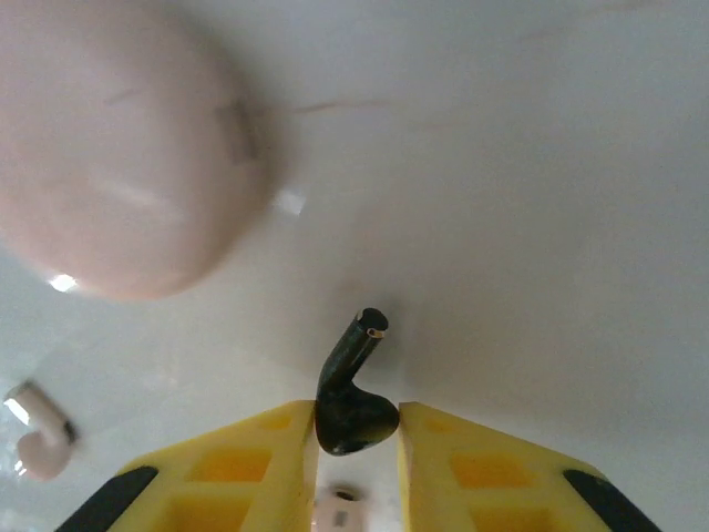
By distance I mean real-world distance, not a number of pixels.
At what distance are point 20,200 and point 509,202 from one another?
76 millimetres

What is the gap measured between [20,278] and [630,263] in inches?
5.16

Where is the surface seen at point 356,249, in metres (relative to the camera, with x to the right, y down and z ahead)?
(0.001, -0.003, 0.081)

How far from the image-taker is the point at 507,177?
6.9 cm

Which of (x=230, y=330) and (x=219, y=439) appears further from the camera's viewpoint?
(x=230, y=330)

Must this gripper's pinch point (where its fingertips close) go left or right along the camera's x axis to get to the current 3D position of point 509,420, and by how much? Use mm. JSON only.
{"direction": "right", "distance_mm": 33}

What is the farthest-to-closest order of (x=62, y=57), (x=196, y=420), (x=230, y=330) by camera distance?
(x=196, y=420), (x=230, y=330), (x=62, y=57)

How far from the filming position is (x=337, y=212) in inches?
3.08

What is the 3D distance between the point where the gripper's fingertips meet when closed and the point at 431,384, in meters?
0.018

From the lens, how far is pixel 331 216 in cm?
7.9

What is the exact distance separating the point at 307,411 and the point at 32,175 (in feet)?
0.195

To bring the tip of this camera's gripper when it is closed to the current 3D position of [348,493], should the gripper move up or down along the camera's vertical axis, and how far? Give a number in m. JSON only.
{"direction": "down", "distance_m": 0.030}

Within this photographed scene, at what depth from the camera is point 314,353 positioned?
97 mm

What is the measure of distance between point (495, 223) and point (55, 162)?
0.221 feet

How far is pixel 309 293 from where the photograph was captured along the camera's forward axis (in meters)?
0.089

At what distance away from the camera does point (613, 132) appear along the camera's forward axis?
6.3 cm

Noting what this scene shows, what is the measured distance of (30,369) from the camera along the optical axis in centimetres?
12.4

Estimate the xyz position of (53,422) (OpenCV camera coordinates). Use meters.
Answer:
(-0.091, 0.048, 0.131)

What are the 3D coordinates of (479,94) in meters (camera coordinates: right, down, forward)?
(0.019, -0.025, 0.064)

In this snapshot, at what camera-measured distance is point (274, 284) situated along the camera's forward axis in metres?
0.089

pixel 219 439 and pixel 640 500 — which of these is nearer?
pixel 219 439

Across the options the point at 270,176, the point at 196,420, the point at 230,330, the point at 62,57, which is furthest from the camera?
the point at 196,420

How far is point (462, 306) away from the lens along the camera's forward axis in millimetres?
83

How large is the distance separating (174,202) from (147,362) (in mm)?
66

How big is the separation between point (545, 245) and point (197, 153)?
5.7 centimetres

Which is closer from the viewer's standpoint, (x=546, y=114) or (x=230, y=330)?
(x=546, y=114)

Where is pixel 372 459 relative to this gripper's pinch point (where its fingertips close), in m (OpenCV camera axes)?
(0.004, 0.017, 0.019)
